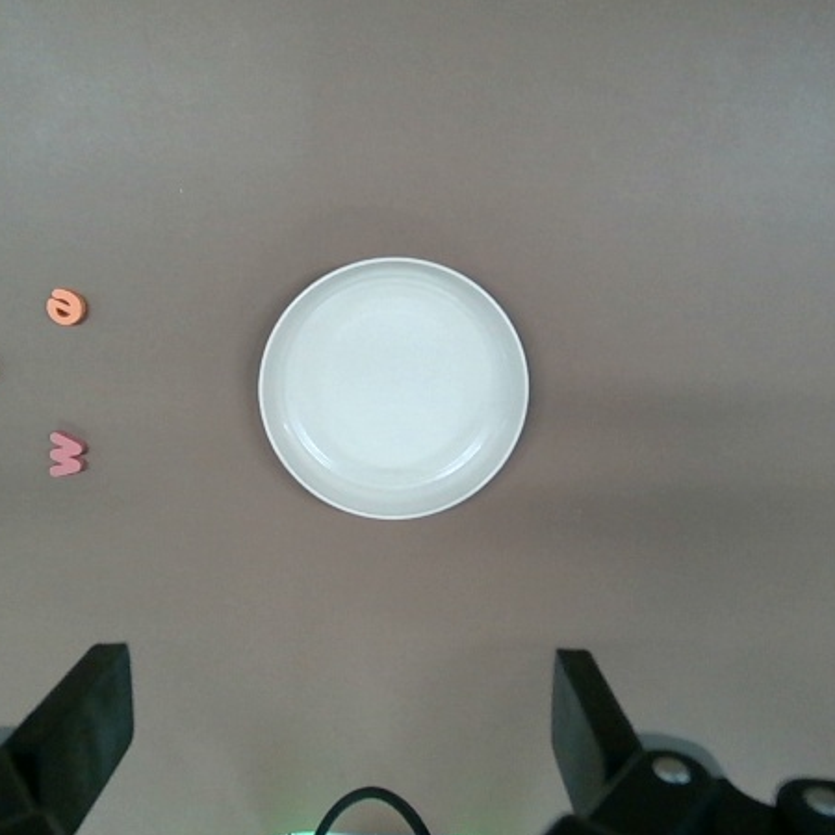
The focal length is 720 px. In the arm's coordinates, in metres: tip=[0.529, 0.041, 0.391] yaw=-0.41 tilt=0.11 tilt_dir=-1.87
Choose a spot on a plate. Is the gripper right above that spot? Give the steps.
Plate: pixel (394, 372)
Spot straight below the gripper: (370, 369)
Offset right in the picture ≈ 0.019 m
Offset up in the picture ≈ -0.003 m
Picture right, in the arm's axes = (cos(yaw), sin(yaw)) = (cos(-0.41), sin(-0.41)) = (0.917, -0.399)
Picture up, in the arm's axes = (-sin(yaw), cos(yaw)) = (0.399, 0.917)
Move = offset right * picture right + offset up * picture up = 0.019 * (0.917, -0.399) + (-0.003) * (0.399, 0.917) = (0.016, -0.010) m
Goal = tip + move = (0.529, 0.041) + (0.016, -0.010) = (0.545, 0.031) m
Length of the move = sqrt(0.016^2 + (-0.010)^2) = 0.019 m
Lined up (within 0.02 m)? 0.019 < 0.02, so yes
